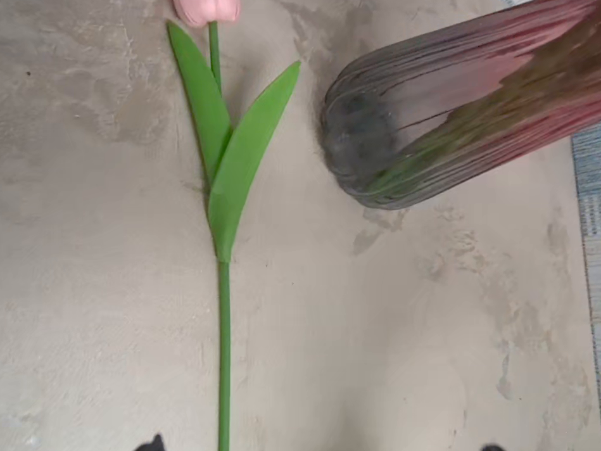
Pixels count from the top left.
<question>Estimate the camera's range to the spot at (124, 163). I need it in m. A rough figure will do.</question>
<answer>approximately 0.21 metres</answer>
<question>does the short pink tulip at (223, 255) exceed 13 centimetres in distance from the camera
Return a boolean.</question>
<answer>true</answer>
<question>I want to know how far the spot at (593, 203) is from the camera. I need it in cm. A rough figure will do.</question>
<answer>approximately 68 centimetres</answer>
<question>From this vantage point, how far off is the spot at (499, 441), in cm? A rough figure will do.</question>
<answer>approximately 40 centimetres</answer>
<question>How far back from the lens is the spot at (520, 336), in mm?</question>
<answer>approximately 457 millimetres</answer>
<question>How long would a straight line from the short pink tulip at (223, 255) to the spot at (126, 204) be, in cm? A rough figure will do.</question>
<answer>approximately 5 centimetres</answer>
